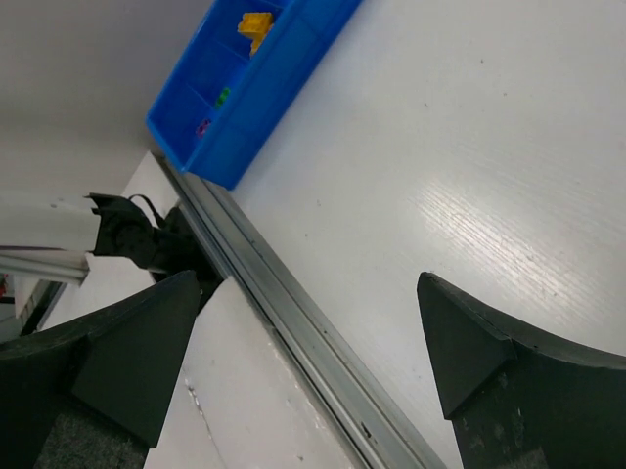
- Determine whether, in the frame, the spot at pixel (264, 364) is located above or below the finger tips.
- below
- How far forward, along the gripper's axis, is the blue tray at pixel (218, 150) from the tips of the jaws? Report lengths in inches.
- 13.1 in
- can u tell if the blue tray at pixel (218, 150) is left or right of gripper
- left
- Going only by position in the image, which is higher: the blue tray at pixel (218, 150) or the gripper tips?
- the blue tray at pixel (218, 150)
